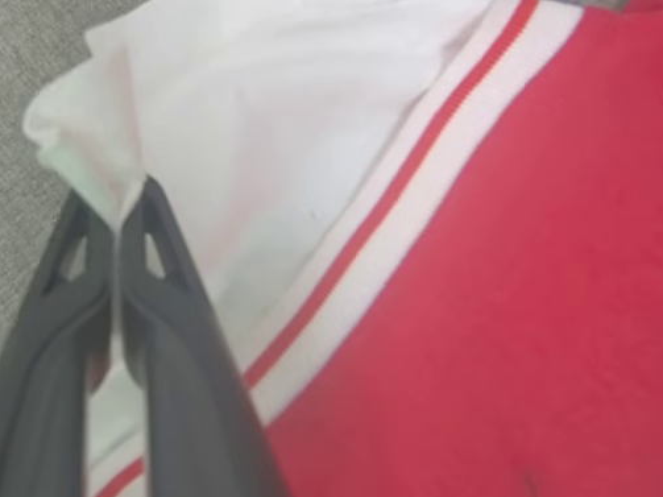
[request] How far from the camera would you say the point at [227, 227] is?
A. 31 centimetres
B. 16 centimetres
[reply] B.
[request] What distance is the point at [190, 348] from the camera at?
A. 7 centimetres
B. 13 centimetres
[reply] A.
[request] From the camera, how far is the point at [257, 182]?
A. 48 centimetres
B. 28 centimetres
C. 16 centimetres
D. 82 centimetres
[reply] C.
[request] Looking at this photo, what's the depth of the point at [181, 334]?
A. 16 centimetres
B. 7 centimetres
[reply] B.
[request] Find the depth of the point at [508, 148].
A. 17 centimetres
B. 48 centimetres
C. 11 centimetres
D. 29 centimetres
[reply] A.
[request] Find the distance between the point at [514, 397] and the camera.
A. 36 centimetres
B. 4 centimetres
C. 18 centimetres
D. 9 centimetres
[reply] C.
